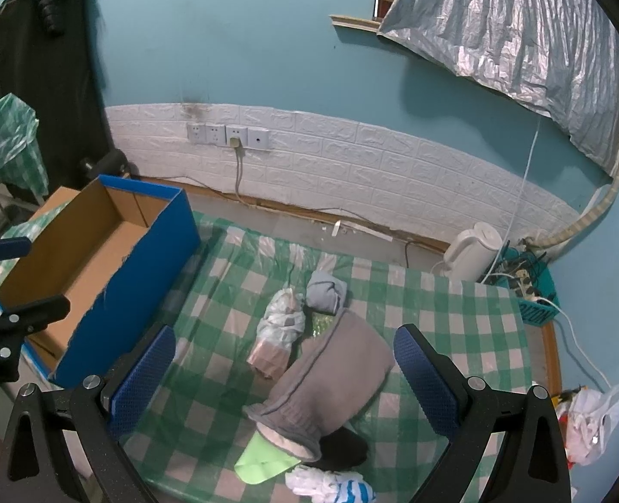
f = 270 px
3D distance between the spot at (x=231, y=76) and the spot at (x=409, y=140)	59.7 centimeters
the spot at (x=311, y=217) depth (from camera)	103.2 centimeters
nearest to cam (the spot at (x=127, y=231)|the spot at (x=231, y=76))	the spot at (x=127, y=231)
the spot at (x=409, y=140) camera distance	73.1 centimeters
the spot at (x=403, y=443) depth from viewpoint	26.1 centimeters
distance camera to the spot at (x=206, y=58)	64.9 centimeters
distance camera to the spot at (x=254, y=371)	30.5 centimeters
